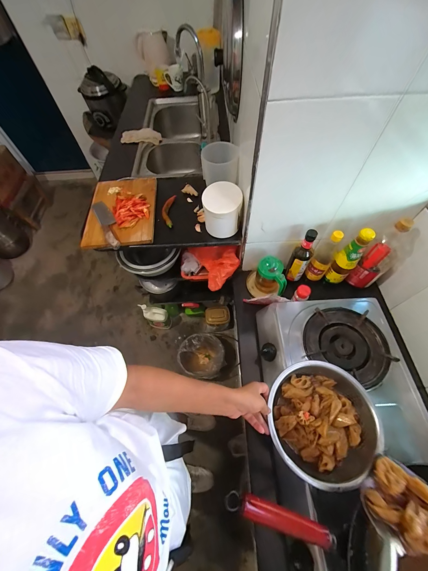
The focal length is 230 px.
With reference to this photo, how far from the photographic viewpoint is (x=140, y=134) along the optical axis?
105.5 cm

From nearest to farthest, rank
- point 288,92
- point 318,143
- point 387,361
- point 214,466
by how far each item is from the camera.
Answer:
point 288,92
point 318,143
point 387,361
point 214,466

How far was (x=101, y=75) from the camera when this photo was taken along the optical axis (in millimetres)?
1083

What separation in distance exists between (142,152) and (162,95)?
0.44 metres

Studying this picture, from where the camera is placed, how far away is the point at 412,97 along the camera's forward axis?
0.41 m

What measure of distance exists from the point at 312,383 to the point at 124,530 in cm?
48.1

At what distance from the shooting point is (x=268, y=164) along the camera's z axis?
1.825ft

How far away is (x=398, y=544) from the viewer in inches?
12.64

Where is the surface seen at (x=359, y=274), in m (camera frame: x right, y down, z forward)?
(0.497, -0.038, 0.771)

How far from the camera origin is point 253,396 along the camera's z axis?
17.60 inches

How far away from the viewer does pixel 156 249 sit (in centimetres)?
93.6

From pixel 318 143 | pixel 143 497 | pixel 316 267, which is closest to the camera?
pixel 143 497

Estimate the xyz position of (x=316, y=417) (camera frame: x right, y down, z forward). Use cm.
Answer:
(22.7, 29.3, 50.0)

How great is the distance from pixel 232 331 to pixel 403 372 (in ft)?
3.00

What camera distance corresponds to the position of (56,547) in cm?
16.6

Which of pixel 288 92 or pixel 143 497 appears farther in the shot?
pixel 288 92

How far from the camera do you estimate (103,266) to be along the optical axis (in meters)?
1.72

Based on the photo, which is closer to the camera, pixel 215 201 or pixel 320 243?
pixel 215 201

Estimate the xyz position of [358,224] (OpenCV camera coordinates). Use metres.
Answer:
(0.438, -0.184, 0.682)

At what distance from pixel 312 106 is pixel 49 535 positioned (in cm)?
67.6

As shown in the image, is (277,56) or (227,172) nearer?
(277,56)

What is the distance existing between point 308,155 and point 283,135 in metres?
0.09

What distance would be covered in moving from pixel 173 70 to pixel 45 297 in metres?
1.58
